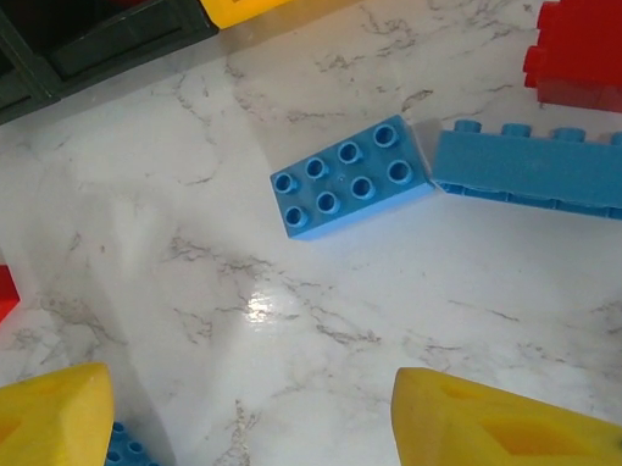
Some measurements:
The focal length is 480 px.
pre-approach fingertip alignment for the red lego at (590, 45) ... right: 10.8 cm, up: 5.5 cm
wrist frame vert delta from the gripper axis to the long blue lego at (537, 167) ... up: 1.8 cm
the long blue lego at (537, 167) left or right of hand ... right
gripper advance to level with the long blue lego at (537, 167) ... 7.8 cm
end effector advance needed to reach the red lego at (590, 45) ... 9.2 cm
